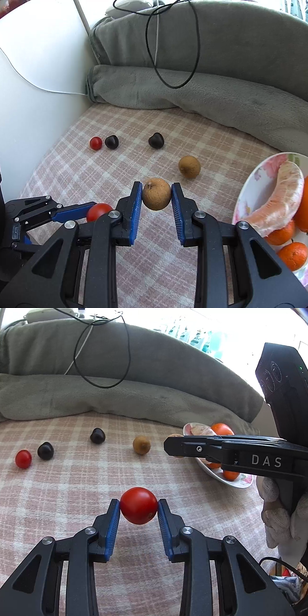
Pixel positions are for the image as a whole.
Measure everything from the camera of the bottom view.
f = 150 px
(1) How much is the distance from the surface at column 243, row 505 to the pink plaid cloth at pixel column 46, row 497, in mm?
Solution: 312 millimetres
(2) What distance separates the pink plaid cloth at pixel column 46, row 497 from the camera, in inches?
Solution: 5.0 inches
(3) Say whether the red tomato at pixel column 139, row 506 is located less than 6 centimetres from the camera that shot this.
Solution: no
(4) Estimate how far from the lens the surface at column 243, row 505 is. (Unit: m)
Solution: 0.232 metres
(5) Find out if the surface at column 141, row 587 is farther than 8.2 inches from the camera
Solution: no
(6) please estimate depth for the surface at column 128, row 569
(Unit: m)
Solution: 0.110 metres
